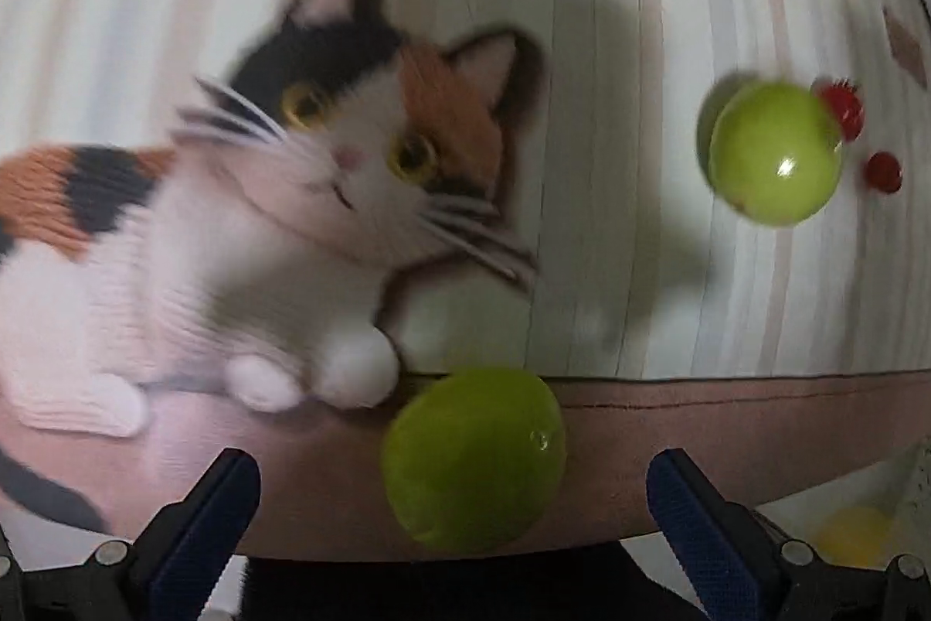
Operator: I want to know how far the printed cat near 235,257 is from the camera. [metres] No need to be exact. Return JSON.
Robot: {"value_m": 0.14}
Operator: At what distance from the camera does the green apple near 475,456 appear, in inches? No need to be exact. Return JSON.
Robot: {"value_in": 5}
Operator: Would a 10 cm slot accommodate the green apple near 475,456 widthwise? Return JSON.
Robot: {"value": true}
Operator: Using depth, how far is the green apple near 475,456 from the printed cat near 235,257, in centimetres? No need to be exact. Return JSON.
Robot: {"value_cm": 10}
